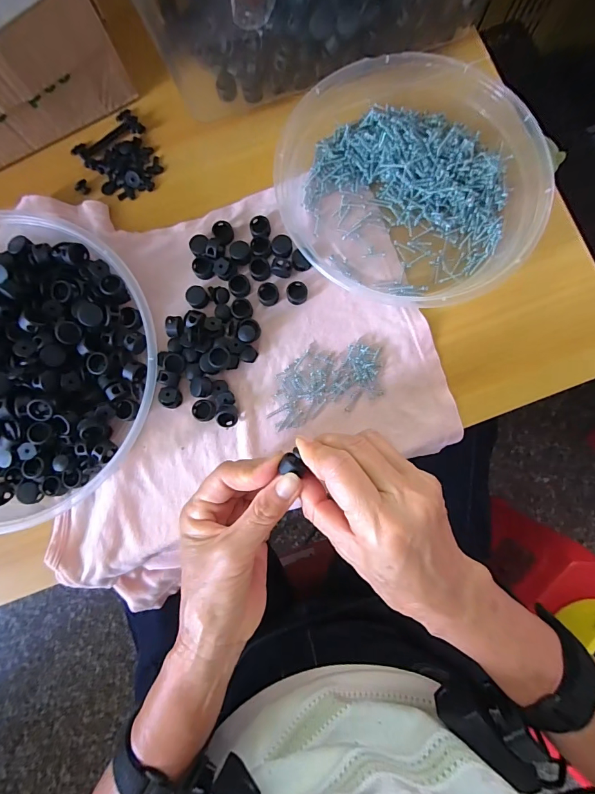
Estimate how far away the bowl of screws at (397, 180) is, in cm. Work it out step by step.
Opposite edges: (274, 180), (555, 180)
Actual size ≈ 22.6 cm
Size in pixels = 555 − 274 = 281 px
Focal length ≈ 370 px
Depth = focal length × actual size / size in pixels = 370 × 22.6 / 281 = 29.8 cm
